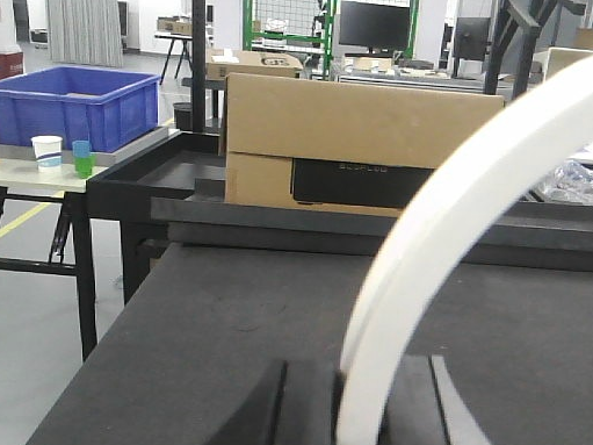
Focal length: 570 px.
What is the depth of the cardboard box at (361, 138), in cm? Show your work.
True size: about 20.8 cm
Opposite edges: (355, 211), (366, 86)
Apparent size = sqrt((366 - 355)^2 + (211 - 86)^2) = 125 px
Depth = focal length * true size / apparent size = 570 * 20.8 / 125 = 94.8 cm
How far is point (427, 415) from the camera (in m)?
0.089
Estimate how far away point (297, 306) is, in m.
0.813
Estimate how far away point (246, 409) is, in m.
0.088
